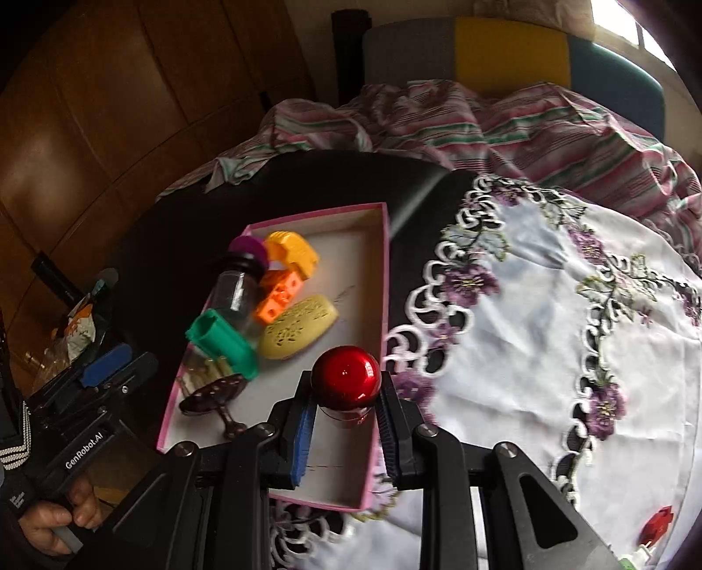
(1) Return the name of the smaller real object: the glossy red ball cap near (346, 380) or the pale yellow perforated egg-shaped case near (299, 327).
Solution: glossy red ball cap
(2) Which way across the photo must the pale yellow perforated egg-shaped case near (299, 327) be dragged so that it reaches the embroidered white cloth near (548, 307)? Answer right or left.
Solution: right
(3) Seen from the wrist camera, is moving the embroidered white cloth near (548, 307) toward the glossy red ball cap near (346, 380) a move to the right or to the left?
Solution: left
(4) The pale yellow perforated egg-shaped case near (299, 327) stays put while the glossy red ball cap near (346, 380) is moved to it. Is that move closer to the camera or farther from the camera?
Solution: farther
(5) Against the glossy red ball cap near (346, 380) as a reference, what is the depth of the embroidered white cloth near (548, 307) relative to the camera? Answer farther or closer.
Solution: farther
